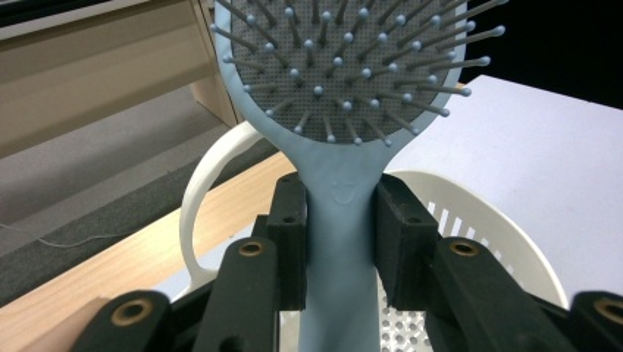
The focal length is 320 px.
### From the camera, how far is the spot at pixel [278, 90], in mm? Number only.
84

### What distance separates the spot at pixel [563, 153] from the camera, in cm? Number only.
31.2

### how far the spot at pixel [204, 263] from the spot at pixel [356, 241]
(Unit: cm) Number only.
20.9

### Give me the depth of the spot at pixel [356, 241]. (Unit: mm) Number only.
94

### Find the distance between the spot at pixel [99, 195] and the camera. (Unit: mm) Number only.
1468

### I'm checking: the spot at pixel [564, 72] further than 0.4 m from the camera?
yes

